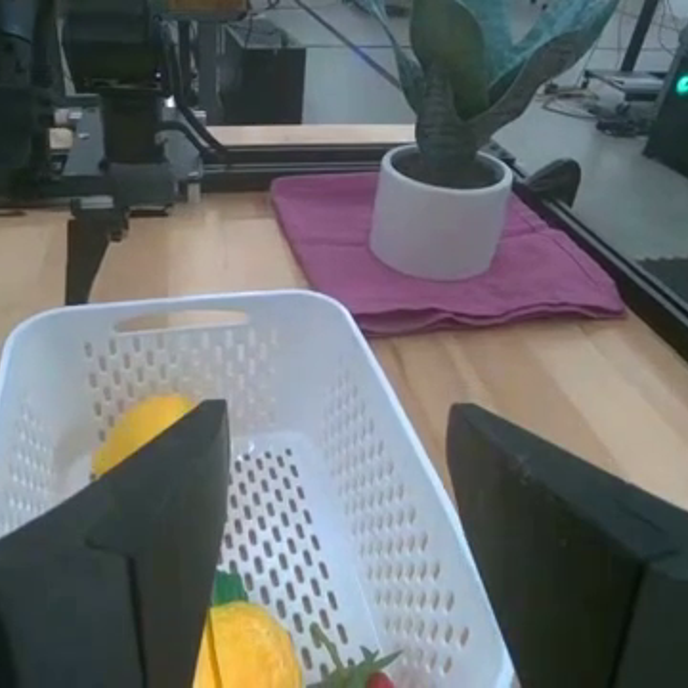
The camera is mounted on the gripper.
Work out how much the end effector should move sideways and vertically to point at the basket at (344, 551).
(a) 2 cm left, then 13 cm down
(b) 2 cm right, then 13 cm down
(c) 2 cm right, then 13 cm up
(d) 2 cm left, then 13 cm up
(b) 2 cm right, then 13 cm down
